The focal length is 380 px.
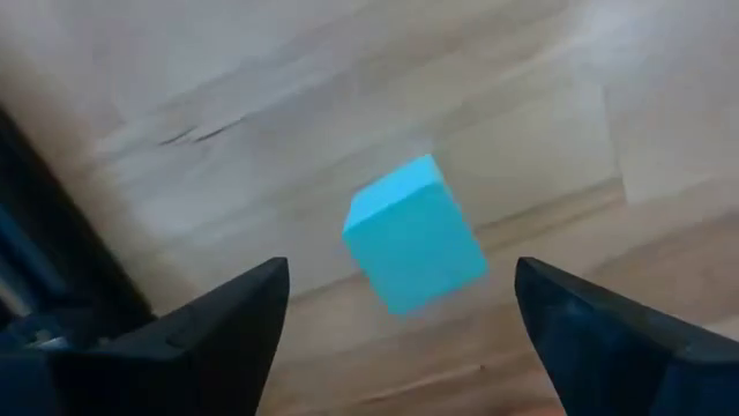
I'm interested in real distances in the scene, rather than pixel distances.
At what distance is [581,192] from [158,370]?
12.6 cm

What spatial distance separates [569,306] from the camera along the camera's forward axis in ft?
0.27

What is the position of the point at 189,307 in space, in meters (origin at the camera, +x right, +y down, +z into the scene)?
(-0.035, 0.019, 0.073)

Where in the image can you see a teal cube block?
[413, 235]

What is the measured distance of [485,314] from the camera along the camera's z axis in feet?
0.47

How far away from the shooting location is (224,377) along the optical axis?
6.9 cm

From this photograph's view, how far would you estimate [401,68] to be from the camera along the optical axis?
0.11 m

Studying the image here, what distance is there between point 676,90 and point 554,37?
1.61 inches

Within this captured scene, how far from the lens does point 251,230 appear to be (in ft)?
0.45

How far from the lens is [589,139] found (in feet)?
0.39

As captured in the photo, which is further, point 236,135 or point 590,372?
point 236,135

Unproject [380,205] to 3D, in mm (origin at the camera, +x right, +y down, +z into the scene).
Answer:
(2, -2, 103)

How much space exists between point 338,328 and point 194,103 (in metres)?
0.10

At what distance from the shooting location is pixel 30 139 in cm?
12.8

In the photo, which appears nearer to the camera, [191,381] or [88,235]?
[191,381]

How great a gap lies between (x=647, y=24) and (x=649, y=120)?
0.03m

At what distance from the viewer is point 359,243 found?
0.10 meters

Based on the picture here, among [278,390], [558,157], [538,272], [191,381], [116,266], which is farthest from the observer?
[278,390]
